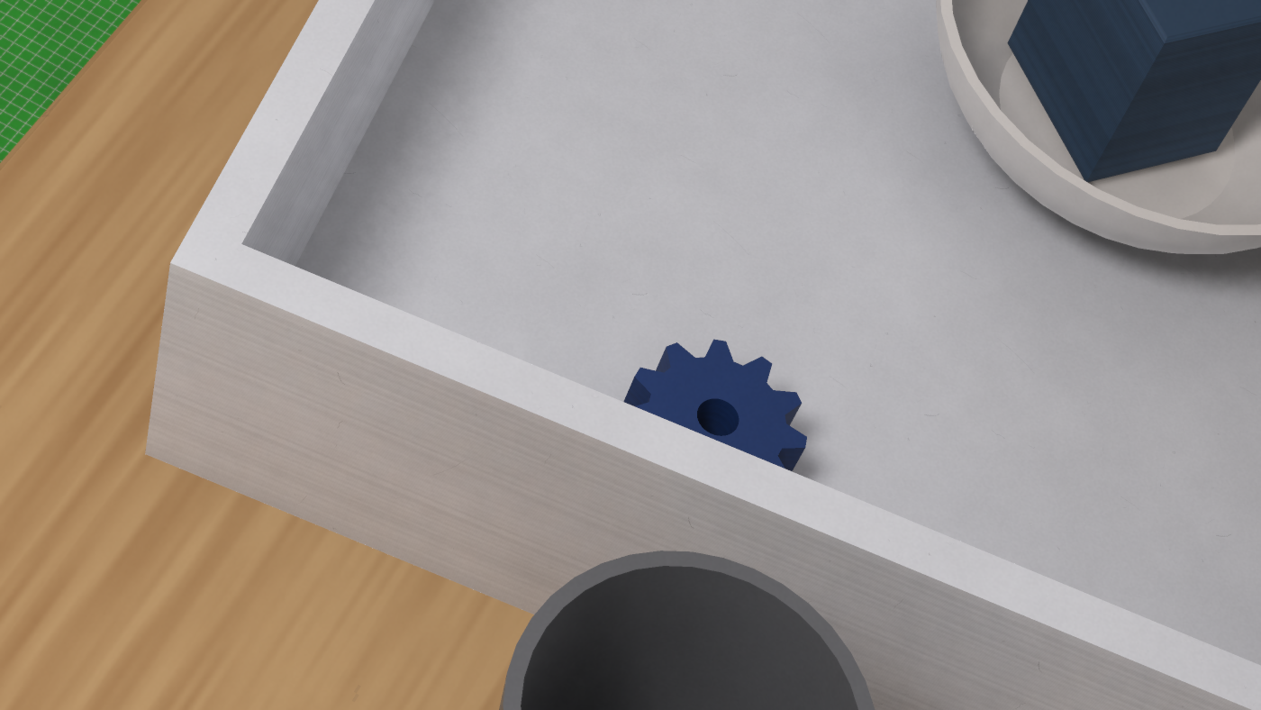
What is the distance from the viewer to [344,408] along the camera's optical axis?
50.9 centimetres

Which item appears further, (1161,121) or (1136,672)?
(1161,121)

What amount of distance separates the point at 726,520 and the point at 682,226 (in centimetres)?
13.4

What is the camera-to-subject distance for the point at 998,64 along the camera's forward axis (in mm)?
658

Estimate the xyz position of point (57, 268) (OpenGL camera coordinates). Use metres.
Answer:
(-0.131, 0.020, -0.569)

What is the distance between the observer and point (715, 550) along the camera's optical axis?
50.6 cm

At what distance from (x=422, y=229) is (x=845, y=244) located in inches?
4.19

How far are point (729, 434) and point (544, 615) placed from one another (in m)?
0.138

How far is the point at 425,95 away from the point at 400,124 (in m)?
0.012

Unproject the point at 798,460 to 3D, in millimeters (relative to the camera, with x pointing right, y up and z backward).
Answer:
(39, -25, -583)

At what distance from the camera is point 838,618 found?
1.676ft

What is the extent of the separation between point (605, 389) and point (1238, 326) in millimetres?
170

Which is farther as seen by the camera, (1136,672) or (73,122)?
(73,122)

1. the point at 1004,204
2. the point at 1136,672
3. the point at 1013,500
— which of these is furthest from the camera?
the point at 1004,204

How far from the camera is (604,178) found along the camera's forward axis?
24.22 inches

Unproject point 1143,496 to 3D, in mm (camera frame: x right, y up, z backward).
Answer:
(124, -34, -601)

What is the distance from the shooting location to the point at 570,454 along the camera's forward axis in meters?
0.495

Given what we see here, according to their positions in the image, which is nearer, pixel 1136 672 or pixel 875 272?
pixel 1136 672

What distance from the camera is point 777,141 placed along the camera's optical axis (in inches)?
24.98

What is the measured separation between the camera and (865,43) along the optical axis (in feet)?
2.163

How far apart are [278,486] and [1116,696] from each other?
18.3 cm

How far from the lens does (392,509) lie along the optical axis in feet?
1.751

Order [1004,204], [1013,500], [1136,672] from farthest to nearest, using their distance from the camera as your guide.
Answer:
[1004,204], [1013,500], [1136,672]
